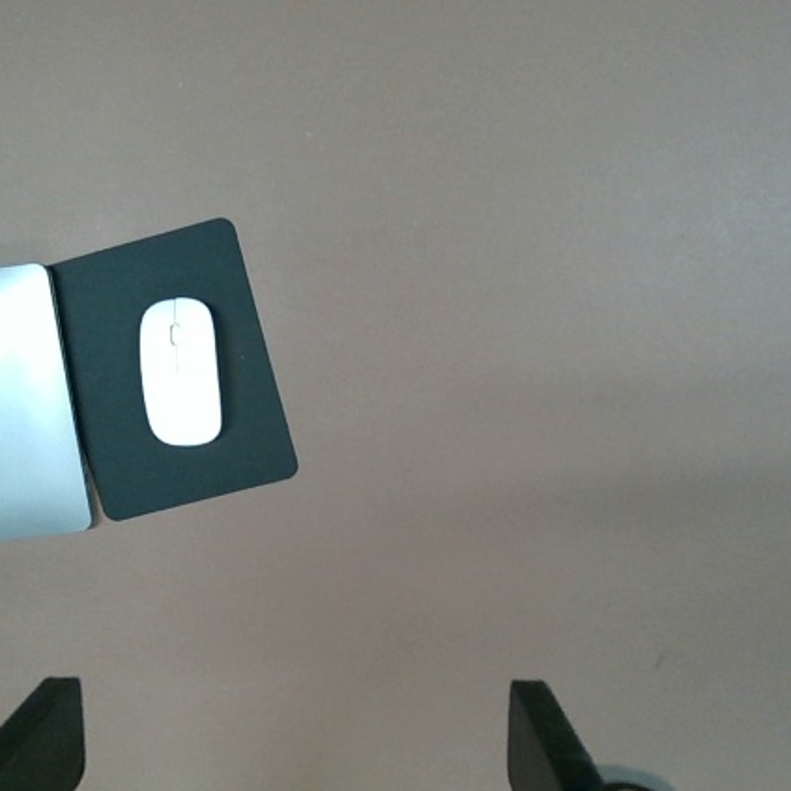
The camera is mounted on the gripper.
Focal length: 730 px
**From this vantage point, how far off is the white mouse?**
0.547 m

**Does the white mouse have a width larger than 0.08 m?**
No

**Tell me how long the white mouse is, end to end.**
0.111 m

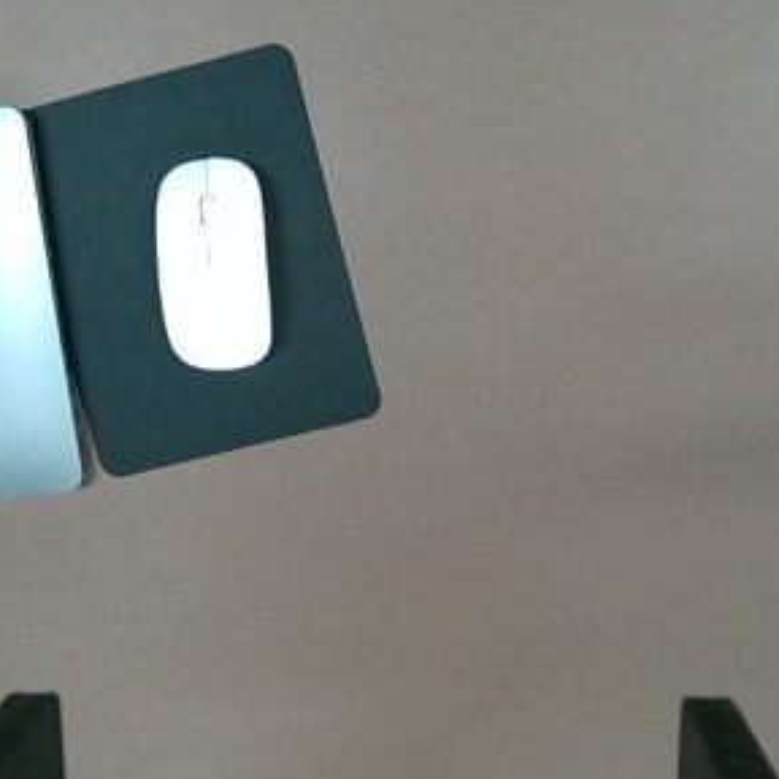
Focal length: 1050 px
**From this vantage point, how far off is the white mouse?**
0.556 m

